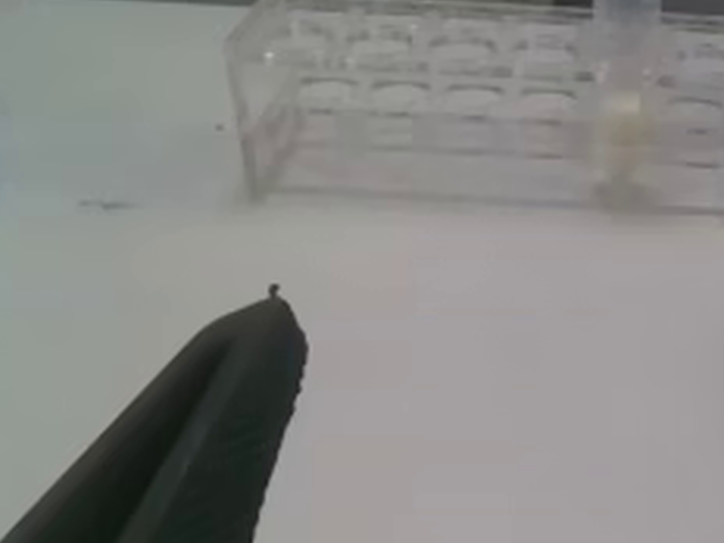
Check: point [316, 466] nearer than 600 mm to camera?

Yes

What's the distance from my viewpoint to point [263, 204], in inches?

19.7 in

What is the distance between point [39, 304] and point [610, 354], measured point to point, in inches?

9.1 in

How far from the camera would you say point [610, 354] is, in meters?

0.386 m

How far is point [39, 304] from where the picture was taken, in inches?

17.7 in

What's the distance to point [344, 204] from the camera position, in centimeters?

49.5 cm

